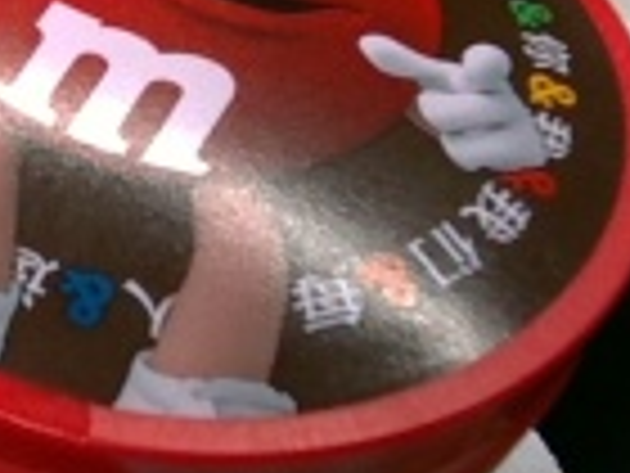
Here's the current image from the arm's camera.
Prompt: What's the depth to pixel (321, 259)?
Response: about 5.7 cm

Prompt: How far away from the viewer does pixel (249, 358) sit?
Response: about 5.3 cm

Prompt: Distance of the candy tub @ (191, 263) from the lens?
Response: about 5.5 cm

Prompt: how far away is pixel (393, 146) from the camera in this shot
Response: about 6.4 cm

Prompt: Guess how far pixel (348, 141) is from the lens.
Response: about 6.3 cm

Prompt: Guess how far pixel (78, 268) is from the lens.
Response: about 5.4 cm

